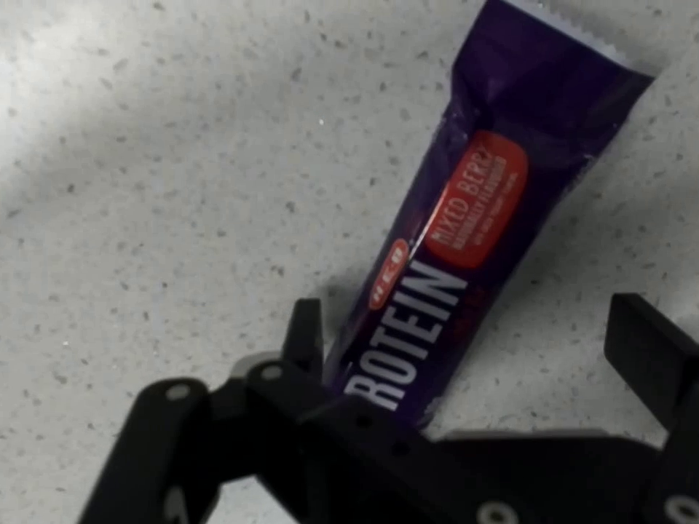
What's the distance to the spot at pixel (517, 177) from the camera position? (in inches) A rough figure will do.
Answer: about 5 in
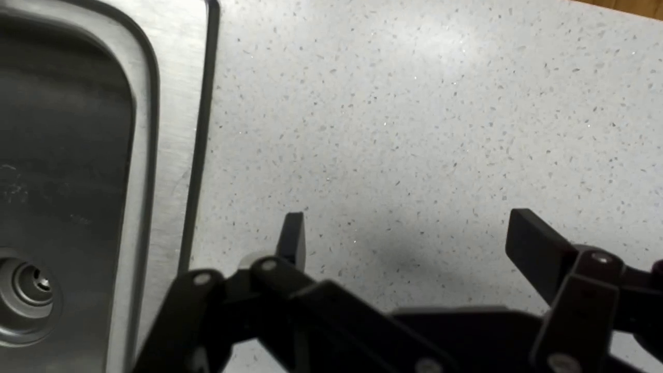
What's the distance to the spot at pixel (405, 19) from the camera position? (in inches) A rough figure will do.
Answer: about 9 in
